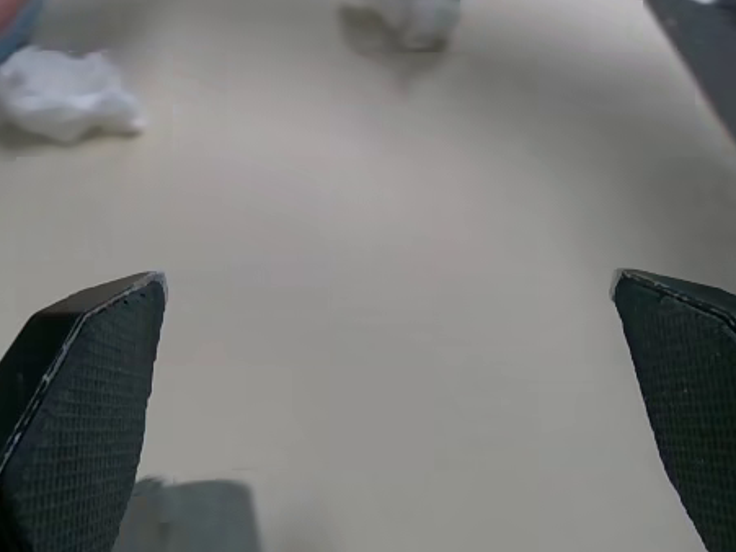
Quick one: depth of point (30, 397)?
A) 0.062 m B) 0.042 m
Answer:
A
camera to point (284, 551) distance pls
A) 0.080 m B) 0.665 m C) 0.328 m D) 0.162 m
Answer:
D
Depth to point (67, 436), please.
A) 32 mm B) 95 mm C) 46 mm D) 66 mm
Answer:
D
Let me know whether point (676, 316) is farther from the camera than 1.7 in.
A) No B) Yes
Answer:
B
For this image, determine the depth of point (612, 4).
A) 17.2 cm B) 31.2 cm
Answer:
B
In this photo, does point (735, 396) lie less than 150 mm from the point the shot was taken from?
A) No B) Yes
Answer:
B
